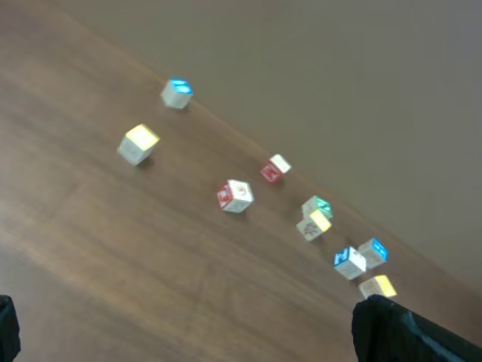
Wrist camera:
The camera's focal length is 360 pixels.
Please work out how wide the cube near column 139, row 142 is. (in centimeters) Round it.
approx. 5 cm
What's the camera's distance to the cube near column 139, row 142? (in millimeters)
approx. 411 mm
